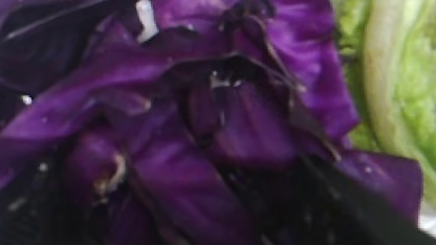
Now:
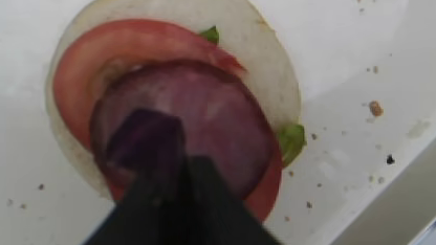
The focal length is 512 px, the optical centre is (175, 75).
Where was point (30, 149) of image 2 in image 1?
out of view
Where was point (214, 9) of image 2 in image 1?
out of view
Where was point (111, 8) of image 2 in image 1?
out of view
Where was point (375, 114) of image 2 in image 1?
out of view
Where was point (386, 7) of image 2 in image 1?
out of view
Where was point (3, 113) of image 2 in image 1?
out of view
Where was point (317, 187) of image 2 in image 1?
out of view
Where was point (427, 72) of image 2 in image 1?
out of view
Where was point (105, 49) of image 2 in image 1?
out of view
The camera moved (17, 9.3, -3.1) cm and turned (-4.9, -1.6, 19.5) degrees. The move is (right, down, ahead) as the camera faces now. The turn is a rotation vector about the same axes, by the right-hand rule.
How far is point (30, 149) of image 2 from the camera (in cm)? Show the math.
In image 1: out of view, so can't triangulate
Depth by eye ≈ 20.8 cm
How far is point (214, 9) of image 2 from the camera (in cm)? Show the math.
In image 1: out of view, so can't triangulate
Depth by eye ≈ 18.7 cm
